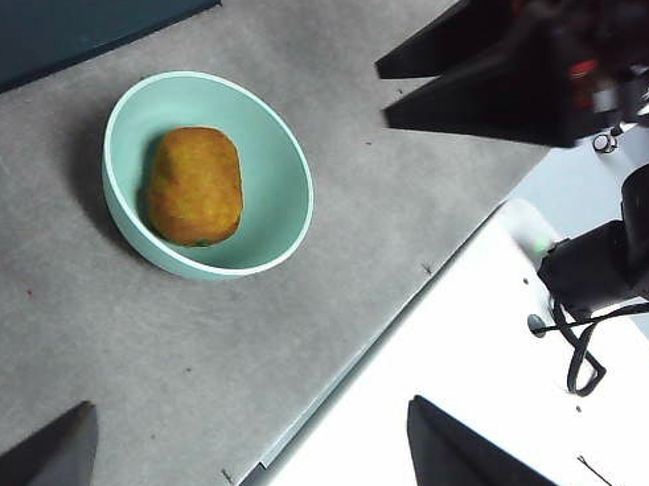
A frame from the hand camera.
Q1. What direction should the gripper shift laterally to get farther from the small brown oval fruit?
A1. right

Q2. If the goal is to move the gripper toward the bowl @ (167, 102), is the correct sideways direction left or right?
A2. left

Q3. Looking at the photo, should the gripper move up or down to decrease its distance from the bowl @ (167, 102)?
A3. up

Q4. The small brown oval fruit won't move. To reach it, does the bowl @ (167, 102) go up or down in the image?
A4. down

